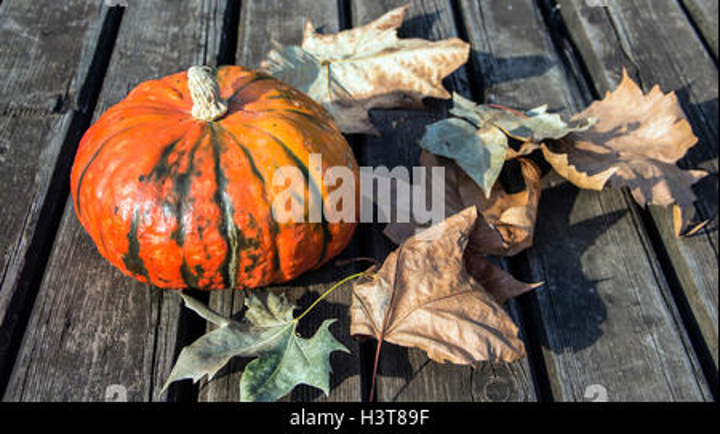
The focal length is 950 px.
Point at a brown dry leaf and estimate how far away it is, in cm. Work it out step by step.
Position in the image: (436, 301)
Edge pixels: (378, 271), (524, 348)
Size in pixels = sqrt((524 - 378)^2 + (348 - 271)^2) = 165 px
True size: about 11.4 cm
Distance = focal length * true size / size in pixels = 950 * 11.4 / 165 = 65.6 cm
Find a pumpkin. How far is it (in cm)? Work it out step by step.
Position in the image: (208, 181)
Edge pixels: (71, 188), (356, 172)
Size in pixels = sqrt((356 - 71)^2 + (188 - 172)^2) = 285 px
True size: about 19.5 cm
Distance = focal length * true size / size in pixels = 950 * 19.5 / 285 = 65.0 cm
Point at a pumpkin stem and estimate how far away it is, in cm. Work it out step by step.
Position in the image: (205, 93)
Edge pixels: (197, 66), (212, 120)
Size in pixels = sqrt((212 - 197)^2 + (120 - 66)^2) = 56 px
True size: about 3.9 cm
Distance = focal length * true size / size in pixels = 950 * 3.9 / 56 = 66.2 cm
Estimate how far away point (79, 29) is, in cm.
87.7
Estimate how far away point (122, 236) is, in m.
0.638
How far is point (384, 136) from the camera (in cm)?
82.2
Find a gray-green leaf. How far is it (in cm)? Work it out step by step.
Position in the image: (263, 345)
Edge pixels: (184, 348), (348, 351)
Size in pixels = sqrt((348 - 184)^2 + (351 - 348)^2) = 164 px
True size: about 11.0 cm
Distance = focal length * true size / size in pixels = 950 * 11.0 / 164 = 63.7 cm
